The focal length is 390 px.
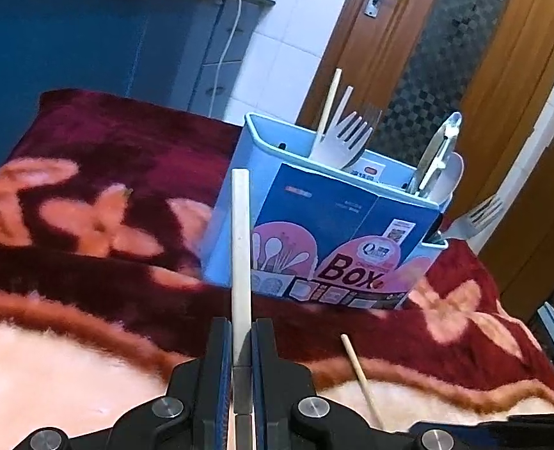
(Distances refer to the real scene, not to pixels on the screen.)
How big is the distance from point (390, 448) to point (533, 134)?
1.630 metres

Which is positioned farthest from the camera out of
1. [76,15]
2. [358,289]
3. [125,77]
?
[125,77]

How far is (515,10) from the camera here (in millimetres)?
1117

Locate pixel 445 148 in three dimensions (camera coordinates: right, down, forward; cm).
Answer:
(14.8, -6.6, 32.0)

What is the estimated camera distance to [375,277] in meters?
0.294

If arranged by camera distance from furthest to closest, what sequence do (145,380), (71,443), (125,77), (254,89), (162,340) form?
1. (254,89)
2. (125,77)
3. (162,340)
4. (145,380)
5. (71,443)

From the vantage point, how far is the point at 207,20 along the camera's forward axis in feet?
3.351

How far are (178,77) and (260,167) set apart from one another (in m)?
0.937

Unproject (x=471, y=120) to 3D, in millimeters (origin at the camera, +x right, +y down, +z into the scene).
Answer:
(757, -398, 1356)

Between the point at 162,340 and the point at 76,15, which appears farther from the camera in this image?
the point at 76,15

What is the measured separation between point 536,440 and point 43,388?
10.45 inches

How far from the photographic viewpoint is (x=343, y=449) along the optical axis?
67 millimetres

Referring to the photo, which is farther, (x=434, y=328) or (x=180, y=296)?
(x=434, y=328)

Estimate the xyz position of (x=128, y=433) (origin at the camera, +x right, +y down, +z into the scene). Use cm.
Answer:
(-2.9, 4.2, 6.7)

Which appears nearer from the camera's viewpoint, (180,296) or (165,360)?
(165,360)

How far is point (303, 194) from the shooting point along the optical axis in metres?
0.236

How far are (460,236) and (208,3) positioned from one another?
966 mm

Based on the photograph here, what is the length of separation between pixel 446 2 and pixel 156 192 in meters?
1.368

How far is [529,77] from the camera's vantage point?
1.213m

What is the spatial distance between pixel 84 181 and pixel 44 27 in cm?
38.2

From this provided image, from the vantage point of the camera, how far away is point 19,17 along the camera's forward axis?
428mm

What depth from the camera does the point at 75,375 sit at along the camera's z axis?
0.175m

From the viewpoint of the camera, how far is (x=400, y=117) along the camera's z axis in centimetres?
143.0
